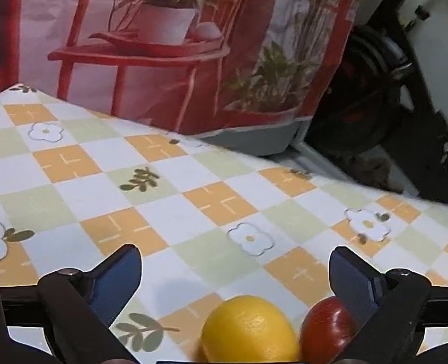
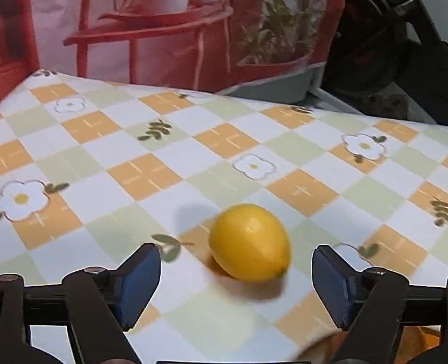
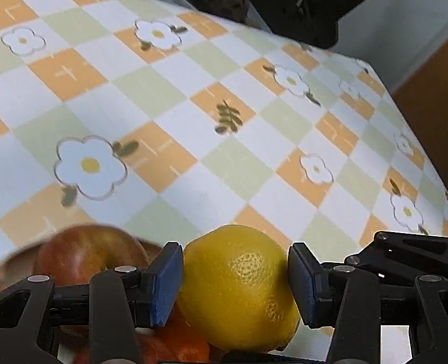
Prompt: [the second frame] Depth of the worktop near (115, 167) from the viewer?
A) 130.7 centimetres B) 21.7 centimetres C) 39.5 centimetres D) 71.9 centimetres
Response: C)

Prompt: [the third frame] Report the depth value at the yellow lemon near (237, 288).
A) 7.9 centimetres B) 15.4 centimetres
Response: B)

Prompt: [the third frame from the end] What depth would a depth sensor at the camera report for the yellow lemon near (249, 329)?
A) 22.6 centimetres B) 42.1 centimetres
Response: A)

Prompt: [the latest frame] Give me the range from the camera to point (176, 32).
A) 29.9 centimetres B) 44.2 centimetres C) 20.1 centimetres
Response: B)

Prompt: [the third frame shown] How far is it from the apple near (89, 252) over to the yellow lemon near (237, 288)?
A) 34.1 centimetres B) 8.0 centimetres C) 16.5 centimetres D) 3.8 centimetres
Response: B)

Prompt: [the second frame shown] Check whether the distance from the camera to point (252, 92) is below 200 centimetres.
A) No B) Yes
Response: B)

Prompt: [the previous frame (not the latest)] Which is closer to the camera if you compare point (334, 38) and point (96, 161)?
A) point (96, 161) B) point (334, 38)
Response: A)

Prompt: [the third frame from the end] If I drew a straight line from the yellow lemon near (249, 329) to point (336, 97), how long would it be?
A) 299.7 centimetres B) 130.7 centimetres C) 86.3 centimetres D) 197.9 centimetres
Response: B)

